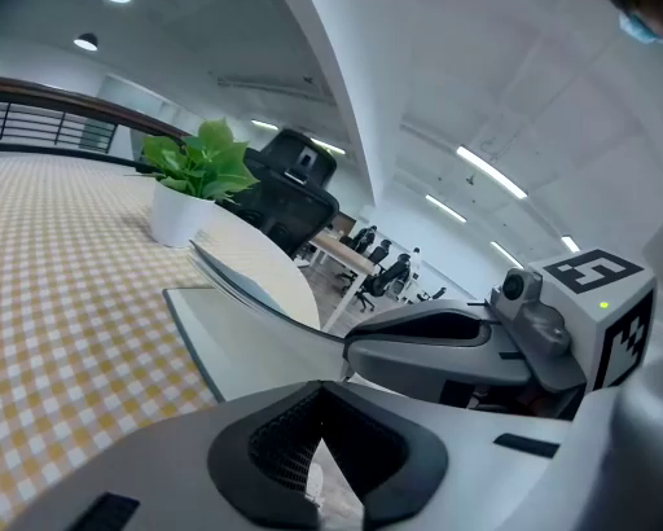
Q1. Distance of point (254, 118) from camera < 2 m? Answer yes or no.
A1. no

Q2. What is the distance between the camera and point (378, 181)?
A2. 4.74 m

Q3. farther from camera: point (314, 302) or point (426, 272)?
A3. point (426, 272)

